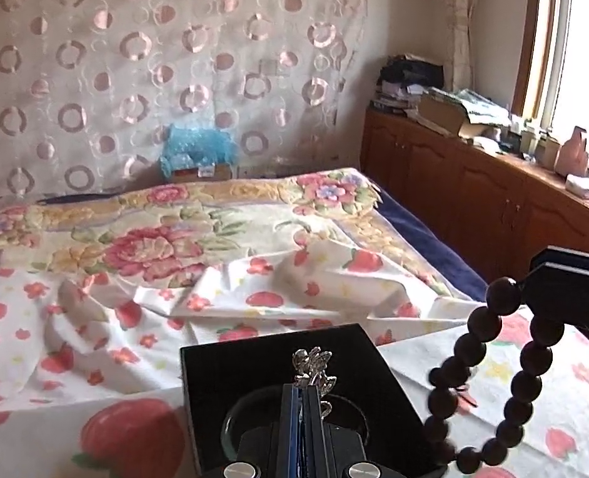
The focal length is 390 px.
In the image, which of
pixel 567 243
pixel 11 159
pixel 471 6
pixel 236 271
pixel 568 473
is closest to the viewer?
pixel 568 473

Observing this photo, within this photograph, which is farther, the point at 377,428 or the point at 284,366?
the point at 284,366

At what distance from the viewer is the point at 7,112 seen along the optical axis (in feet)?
4.718

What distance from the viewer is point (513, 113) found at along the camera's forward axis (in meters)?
1.700

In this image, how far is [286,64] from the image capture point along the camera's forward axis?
190.5cm

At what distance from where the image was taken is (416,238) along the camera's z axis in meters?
1.159

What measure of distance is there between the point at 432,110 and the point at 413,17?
77.9 cm

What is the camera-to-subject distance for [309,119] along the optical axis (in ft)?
6.828

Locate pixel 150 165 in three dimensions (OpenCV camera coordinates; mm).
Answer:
(-751, -406, 1906)

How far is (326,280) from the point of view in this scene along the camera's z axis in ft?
2.693

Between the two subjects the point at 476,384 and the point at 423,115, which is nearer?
the point at 476,384

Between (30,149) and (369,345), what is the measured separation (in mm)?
1994

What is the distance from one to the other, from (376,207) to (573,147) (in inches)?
36.14

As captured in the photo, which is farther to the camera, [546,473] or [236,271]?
[236,271]

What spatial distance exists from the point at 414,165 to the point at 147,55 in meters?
1.450

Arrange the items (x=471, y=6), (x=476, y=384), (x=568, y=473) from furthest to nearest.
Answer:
(x=471, y=6) > (x=476, y=384) > (x=568, y=473)

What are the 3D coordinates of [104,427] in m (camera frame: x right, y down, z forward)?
(-0.139, 0.130, 0.227)

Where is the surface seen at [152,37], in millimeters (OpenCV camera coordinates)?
(-681, -1011, 1605)

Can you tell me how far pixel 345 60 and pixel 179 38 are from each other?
899 mm

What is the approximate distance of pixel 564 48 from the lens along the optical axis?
1.464m

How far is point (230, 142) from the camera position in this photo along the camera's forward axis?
1.965 m

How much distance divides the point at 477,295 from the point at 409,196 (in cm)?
111.0

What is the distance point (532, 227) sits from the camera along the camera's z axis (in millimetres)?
1274
